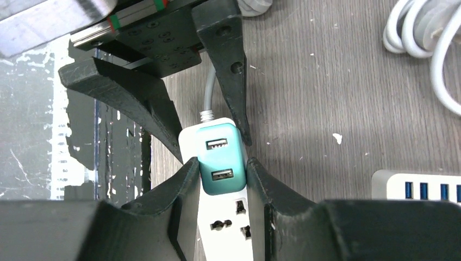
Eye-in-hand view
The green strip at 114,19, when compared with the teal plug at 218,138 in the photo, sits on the left.
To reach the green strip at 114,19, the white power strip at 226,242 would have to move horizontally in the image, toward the left.
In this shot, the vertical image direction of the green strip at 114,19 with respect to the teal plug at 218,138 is up.
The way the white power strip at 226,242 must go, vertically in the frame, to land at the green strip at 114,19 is up.
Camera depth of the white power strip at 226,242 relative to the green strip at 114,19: farther.
